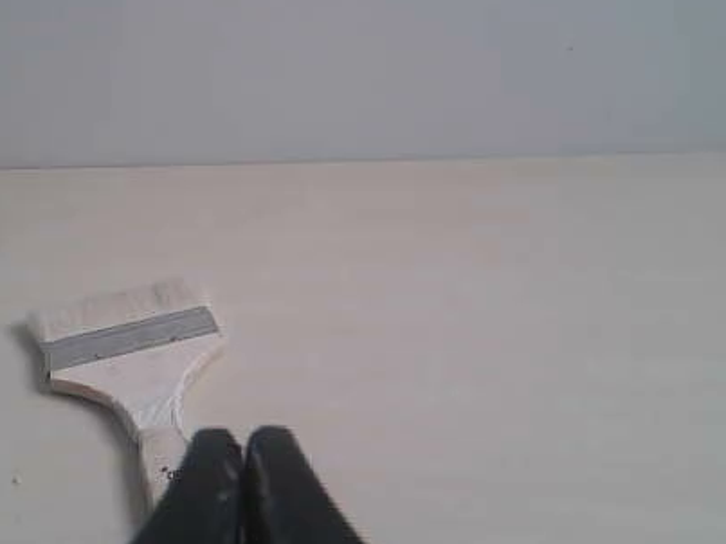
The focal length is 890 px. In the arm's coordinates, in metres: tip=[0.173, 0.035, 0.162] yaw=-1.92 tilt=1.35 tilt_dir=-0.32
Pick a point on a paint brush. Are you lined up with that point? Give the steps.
Paint brush: at (128, 352)
Spot straight below the gripper: below the picture
Error right in the picture ≈ -0.083 m
Error up in the picture ≈ 0.292 m
Picture right, in the arm's axes = (cos(yaw), sin(yaw)) = (cos(-1.92), sin(-1.92)) = (-0.342, -0.940)
Picture up, in the arm's axes = (-sin(yaw), cos(yaw)) = (0.940, -0.342)
Move = error right * picture right + error up * picture up = -0.083 * (-0.342, -0.940) + 0.292 * (0.940, -0.342) = (0.303, -0.022) m
Target = tip + move = (0.173, 0.035) + (0.303, -0.022) = (0.476, 0.013) m
Length of the move = sqrt(0.303^2 + (-0.022)^2) = 0.304 m
Lined up (within 0.02 m)? 0.304 >= 0.02, so no
